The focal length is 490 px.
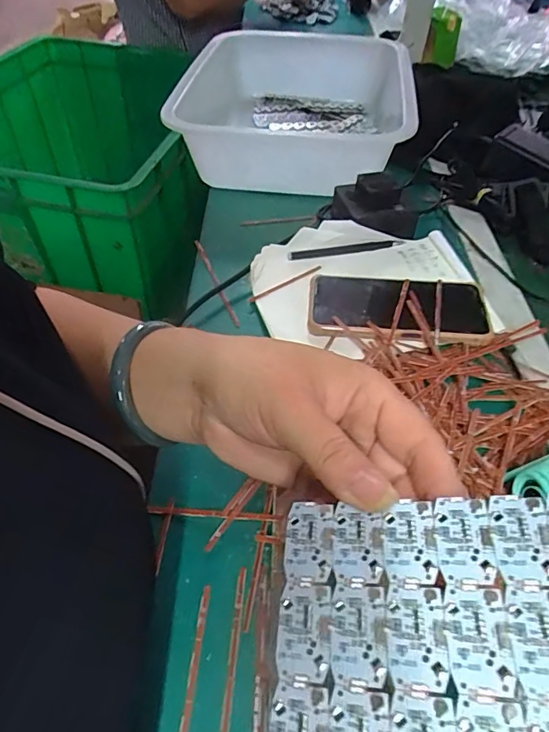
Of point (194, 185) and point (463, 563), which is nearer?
point (463, 563)

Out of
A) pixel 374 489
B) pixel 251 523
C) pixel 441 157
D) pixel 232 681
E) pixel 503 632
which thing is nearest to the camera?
pixel 503 632

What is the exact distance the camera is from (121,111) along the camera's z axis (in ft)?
4.20

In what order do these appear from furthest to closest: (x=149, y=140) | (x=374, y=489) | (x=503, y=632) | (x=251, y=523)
(x=149, y=140)
(x=251, y=523)
(x=374, y=489)
(x=503, y=632)

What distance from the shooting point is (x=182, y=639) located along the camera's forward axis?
28.3 cm

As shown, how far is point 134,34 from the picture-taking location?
50.73 inches

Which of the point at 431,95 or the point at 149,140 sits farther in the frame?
the point at 149,140

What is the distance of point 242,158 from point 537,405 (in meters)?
0.42

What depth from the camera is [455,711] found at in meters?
0.14

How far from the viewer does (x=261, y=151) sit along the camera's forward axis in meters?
0.56

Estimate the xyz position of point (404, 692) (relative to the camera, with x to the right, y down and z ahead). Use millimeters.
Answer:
(38, 96, 144)

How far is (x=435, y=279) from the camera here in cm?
48.9

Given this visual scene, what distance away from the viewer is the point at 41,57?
3.949 feet

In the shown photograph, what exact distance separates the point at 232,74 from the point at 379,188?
0.43 m

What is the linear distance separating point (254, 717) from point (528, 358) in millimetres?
348

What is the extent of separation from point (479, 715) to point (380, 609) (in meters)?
0.04

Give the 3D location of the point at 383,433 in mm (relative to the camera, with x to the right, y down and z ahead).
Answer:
(46, 29, 209)

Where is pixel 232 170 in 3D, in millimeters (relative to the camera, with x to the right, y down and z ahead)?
(-53, -244, 611)

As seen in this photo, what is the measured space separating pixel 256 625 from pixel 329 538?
0.480 ft

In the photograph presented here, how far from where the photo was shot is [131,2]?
3.995 ft

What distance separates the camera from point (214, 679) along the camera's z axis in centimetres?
27.1

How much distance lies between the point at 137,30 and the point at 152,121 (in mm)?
240
